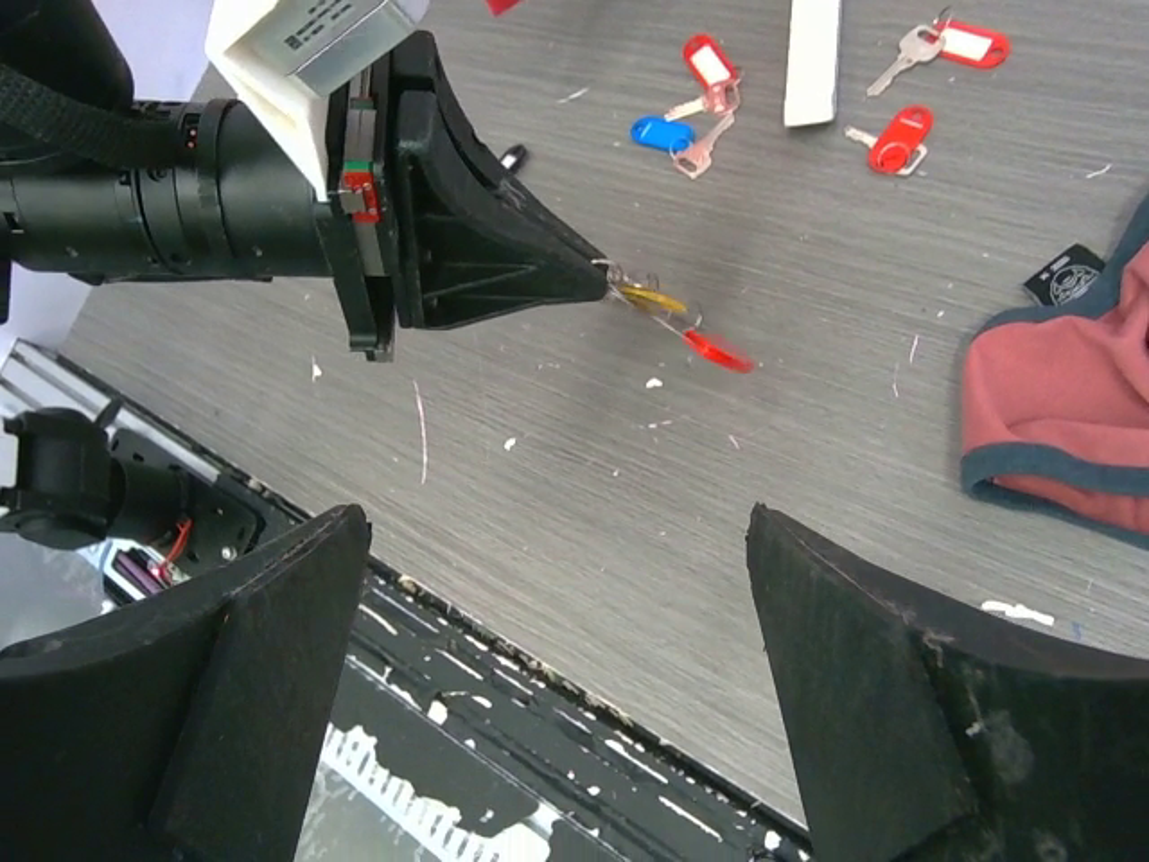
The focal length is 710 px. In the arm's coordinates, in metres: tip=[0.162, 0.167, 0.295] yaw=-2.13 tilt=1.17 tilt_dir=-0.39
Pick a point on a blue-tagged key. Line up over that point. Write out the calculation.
Blue-tagged key: pixel (656, 133)
Going straight down, the gripper lands at: (744, 592)
Error right in the image ≈ -0.037 m
Error up in the image ≈ 0.313 m
Image right, in the arm's axes = (cos(yaw), sin(yaw)) = (cos(-2.13), sin(-2.13)) = (-0.531, -0.848)
Image up, in the arm's axes = (-sin(yaw), cos(yaw)) = (0.848, -0.531)
Move = error right * image right + error up * image up = -0.037 * (-0.531, -0.848) + 0.313 * (0.848, -0.531) = (0.285, -0.135) m
New position = tip + move = (0.162, 0.167) + (0.285, -0.135) = (0.447, 0.032) m
Distance to move = sqrt(0.285^2 + (-0.135)^2) = 0.315 m
Already lined up (within 0.02 m)? 0.315 >= 0.02, so no
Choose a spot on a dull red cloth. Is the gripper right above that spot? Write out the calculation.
Dull red cloth: pixel (1054, 390)
Going straight down, the gripper lands at: (744, 592)
Error right in the image ≈ 0.167 m
Error up in the image ≈ 0.097 m
Image right, in the arm's axes = (cos(yaw), sin(yaw)) = (cos(-2.13), sin(-2.13)) = (-0.531, -0.848)
Image up, in the arm's axes = (-sin(yaw), cos(yaw)) = (0.848, -0.531)
Move = error right * image right + error up * image up = 0.167 * (-0.531, -0.848) + 0.097 * (0.848, -0.531) = (-0.006, -0.193) m
New position = tip + move = (0.162, 0.167) + (-0.006, -0.193) = (0.156, -0.026) m
Distance to move = sqrt((-0.006)^2 + (-0.193)^2) = 0.193 m
Lined up (within 0.02 m)? 0.193 >= 0.02, so no
